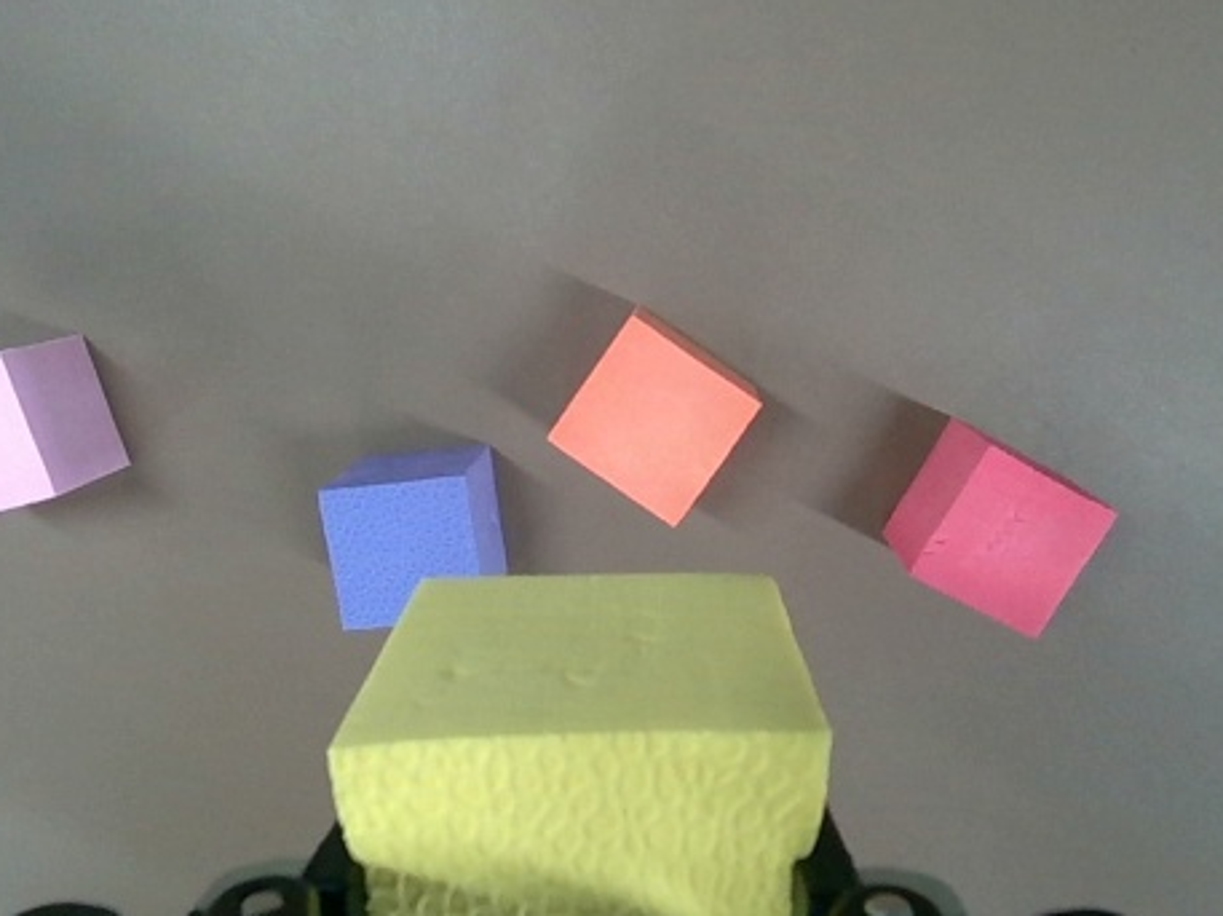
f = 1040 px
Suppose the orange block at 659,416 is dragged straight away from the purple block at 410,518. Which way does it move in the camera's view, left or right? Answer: right
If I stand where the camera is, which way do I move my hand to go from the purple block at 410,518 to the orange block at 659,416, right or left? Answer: right
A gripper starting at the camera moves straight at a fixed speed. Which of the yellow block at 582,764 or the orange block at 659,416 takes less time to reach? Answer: the yellow block
